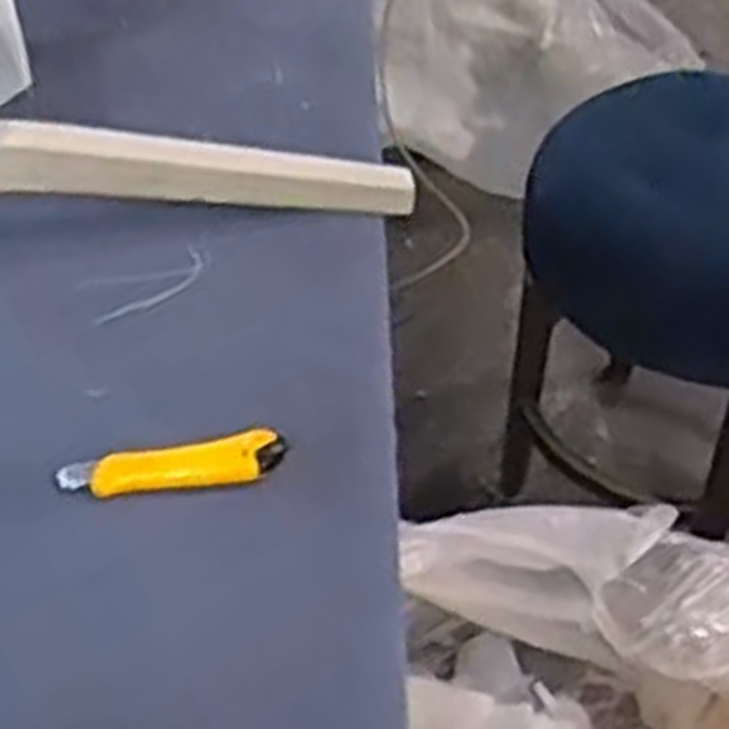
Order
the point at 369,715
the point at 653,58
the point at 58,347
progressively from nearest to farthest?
the point at 369,715 → the point at 58,347 → the point at 653,58

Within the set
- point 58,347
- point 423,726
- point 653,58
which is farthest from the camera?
point 653,58

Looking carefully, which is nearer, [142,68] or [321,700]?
[321,700]

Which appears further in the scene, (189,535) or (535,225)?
(535,225)

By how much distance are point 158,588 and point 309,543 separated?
10.6cm

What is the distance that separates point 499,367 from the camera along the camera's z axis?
1.875 metres

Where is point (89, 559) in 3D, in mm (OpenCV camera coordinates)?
(-189, 135, 949)

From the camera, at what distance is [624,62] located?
243.9 cm

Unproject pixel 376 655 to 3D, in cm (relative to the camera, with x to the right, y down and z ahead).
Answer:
(0.9, 19.7, 91.1)

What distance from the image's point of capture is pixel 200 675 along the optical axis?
2.993 ft

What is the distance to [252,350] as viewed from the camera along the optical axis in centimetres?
103.9

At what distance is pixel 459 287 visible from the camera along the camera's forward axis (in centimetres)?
222.1

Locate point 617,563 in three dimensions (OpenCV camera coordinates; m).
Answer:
(0.244, 0.191, 1.273)

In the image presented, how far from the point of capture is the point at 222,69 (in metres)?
1.406

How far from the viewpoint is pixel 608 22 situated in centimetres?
241.2

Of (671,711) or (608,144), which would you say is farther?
(608,144)

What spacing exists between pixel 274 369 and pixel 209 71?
496mm

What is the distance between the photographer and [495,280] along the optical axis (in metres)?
2.177

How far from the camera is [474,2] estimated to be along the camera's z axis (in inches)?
93.36

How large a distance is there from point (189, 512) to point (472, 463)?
1045 millimetres

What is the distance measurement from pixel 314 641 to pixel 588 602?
46.2cm

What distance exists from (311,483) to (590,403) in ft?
3.672

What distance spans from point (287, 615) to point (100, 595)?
12.9 centimetres
